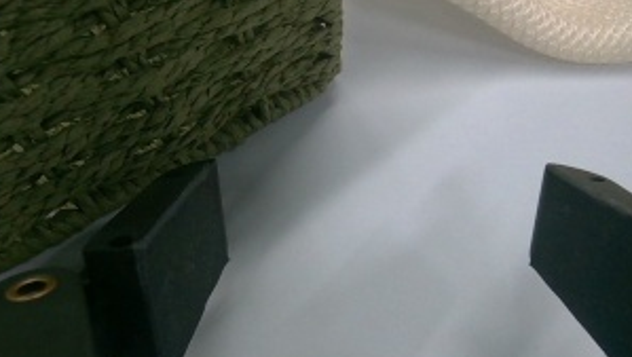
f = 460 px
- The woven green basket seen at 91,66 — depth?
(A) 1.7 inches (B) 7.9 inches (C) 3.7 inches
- C
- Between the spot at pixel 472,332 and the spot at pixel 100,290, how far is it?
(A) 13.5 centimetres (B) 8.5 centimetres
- B
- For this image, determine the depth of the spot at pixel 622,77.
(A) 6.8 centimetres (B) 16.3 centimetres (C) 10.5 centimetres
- B
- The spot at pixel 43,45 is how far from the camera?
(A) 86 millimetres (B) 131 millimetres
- A
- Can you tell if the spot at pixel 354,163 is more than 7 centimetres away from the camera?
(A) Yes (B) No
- A
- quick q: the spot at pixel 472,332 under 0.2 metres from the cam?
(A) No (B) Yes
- B
